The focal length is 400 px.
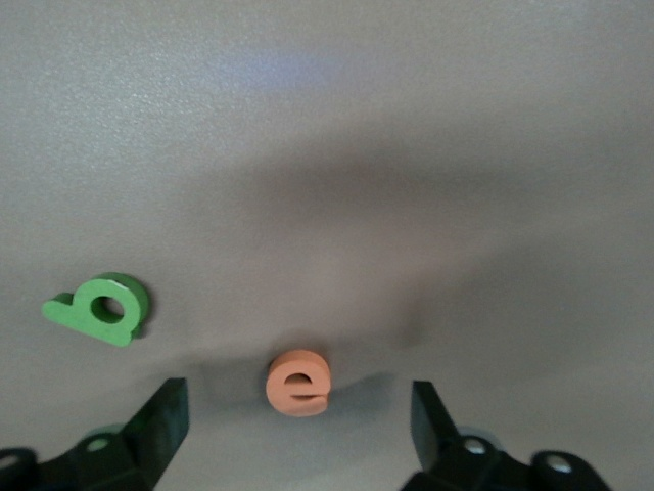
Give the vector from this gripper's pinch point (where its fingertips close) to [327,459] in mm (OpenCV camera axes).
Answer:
(10, 34, 9)

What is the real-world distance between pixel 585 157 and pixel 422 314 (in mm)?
83

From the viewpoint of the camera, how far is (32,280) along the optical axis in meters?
0.146

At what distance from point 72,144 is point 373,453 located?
170 mm

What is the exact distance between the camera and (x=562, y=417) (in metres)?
0.172

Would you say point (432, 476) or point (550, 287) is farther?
point (550, 287)

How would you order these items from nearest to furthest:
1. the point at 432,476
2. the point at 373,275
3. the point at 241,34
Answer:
1. the point at 432,476
2. the point at 241,34
3. the point at 373,275

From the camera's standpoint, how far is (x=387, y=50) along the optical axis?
130 mm

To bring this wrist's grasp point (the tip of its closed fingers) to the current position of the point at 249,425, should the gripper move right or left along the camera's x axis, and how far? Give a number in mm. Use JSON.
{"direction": "left", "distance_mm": 23}

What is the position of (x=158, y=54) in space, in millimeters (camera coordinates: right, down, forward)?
(-56, -63, 128)

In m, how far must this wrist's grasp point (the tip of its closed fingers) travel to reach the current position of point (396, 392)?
0.039

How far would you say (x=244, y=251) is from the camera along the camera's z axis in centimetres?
14.6

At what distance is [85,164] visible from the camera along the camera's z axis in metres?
0.136

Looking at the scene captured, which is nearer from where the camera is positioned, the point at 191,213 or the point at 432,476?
the point at 432,476

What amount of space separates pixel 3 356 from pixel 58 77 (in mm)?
109

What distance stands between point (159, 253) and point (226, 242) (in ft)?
0.082

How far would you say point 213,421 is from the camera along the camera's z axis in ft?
0.542

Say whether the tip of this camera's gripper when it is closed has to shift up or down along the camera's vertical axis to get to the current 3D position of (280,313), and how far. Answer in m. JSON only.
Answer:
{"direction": "up", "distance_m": 0.034}

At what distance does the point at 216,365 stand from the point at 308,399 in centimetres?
3.9

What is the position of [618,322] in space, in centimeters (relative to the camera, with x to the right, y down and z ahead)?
(11.8, 3.1, 16.0)

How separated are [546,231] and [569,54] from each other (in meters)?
0.062

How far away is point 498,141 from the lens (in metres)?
0.139

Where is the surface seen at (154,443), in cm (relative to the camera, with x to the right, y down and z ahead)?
(-5.4, 6.0, 12.1)

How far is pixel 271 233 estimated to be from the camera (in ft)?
0.475

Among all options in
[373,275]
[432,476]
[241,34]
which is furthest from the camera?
[373,275]

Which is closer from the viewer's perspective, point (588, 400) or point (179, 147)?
point (179, 147)

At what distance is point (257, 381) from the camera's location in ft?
0.528
